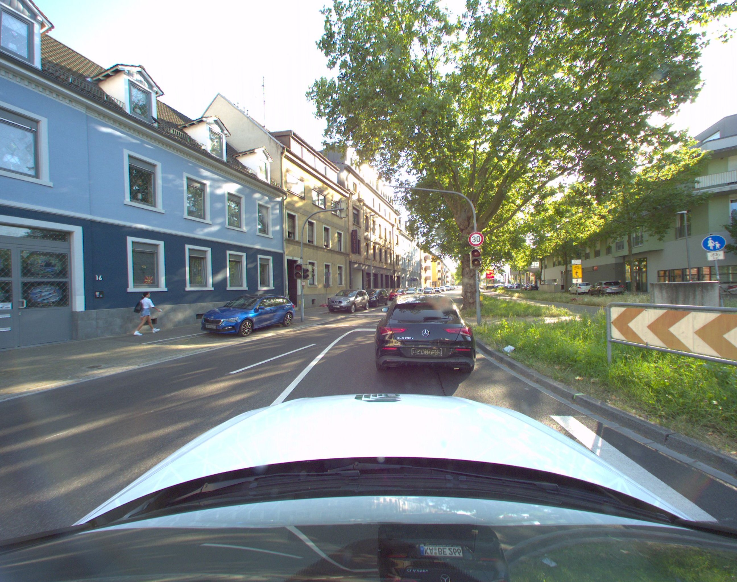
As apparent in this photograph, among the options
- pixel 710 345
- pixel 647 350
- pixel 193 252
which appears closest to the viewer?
pixel 710 345

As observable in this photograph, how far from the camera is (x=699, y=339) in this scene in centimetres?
336

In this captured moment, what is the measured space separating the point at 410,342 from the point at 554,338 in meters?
3.46

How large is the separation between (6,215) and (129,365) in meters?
6.08

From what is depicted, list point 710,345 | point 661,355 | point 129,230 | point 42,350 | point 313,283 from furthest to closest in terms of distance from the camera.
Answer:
point 313,283 > point 129,230 > point 42,350 > point 661,355 > point 710,345

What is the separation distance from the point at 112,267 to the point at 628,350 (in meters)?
15.0

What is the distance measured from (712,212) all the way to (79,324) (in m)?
39.8

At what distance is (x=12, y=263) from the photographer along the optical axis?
8042mm

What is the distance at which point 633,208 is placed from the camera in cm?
2143

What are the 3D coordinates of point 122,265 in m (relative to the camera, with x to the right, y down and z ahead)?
(-9.50, -0.89, 10.45)

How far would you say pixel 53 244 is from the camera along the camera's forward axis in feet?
29.0

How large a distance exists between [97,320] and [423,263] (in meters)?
66.1

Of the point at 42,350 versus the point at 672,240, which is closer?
the point at 42,350

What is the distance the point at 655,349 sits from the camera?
4.49 meters

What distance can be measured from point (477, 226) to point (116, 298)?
1691 cm

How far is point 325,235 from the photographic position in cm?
2486

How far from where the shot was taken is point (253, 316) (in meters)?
10.8

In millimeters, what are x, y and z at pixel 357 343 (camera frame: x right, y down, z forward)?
(-450, 1528, 7884)

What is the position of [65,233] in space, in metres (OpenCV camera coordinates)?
(-10.20, -1.81, 9.12)

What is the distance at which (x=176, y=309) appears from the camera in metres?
12.2

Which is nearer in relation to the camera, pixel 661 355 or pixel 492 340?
pixel 661 355

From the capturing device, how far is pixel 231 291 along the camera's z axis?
594 inches

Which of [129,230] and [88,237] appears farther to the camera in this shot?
[129,230]
